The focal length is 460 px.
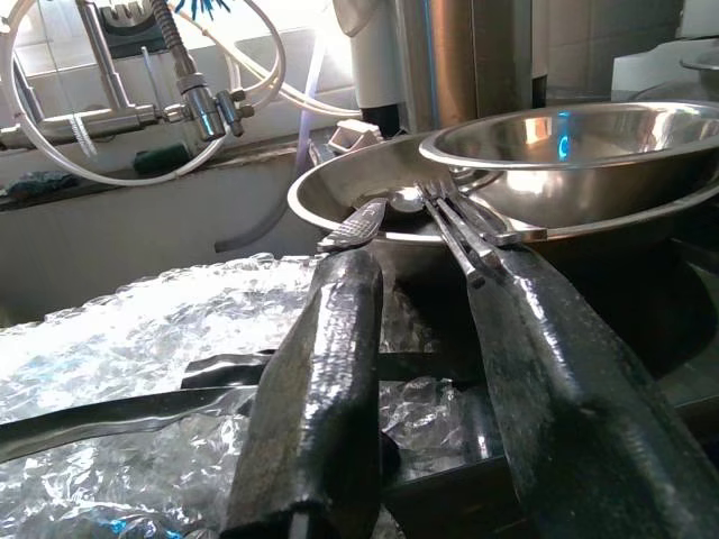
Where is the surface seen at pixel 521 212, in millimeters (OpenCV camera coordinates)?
(66, -20, 181)

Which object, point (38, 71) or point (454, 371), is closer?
point (454, 371)

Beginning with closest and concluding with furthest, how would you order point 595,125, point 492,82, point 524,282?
point 524,282, point 595,125, point 492,82

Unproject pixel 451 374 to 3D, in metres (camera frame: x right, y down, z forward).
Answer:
(0.024, 0.030, 0.119)

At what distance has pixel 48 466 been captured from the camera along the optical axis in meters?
0.10

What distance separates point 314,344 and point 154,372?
0.07m

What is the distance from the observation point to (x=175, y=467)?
0.311 feet

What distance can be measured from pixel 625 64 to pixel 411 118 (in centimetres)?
33.1

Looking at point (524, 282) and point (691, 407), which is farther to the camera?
point (691, 407)

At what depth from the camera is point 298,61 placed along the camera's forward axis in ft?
1.73

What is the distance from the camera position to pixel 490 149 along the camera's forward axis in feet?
0.78

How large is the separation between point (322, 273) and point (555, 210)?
0.11 metres

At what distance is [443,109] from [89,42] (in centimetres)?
43.9

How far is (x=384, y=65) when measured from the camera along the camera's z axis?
43.9 cm

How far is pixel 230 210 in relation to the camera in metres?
0.55

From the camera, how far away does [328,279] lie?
88mm

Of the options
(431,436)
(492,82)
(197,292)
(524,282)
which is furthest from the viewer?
(492,82)

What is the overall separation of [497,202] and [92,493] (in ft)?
0.53

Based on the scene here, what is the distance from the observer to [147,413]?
0.11m

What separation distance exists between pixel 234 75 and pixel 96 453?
1.715 ft

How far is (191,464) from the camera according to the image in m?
0.10

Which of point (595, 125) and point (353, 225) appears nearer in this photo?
point (353, 225)

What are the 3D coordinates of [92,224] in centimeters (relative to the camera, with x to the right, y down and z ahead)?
(-31.6, -4.4, 53.5)
